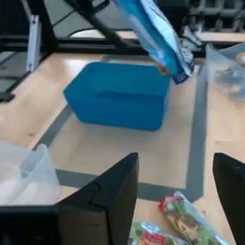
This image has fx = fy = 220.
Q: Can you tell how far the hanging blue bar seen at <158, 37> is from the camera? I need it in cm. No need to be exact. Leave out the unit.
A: 30
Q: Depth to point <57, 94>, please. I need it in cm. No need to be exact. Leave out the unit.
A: 54
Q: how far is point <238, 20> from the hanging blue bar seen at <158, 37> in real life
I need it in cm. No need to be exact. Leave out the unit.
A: 205
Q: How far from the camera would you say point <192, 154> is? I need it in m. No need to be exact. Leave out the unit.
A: 0.35
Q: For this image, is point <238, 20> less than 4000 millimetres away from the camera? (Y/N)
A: Y
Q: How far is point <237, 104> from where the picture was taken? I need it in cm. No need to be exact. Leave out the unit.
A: 43
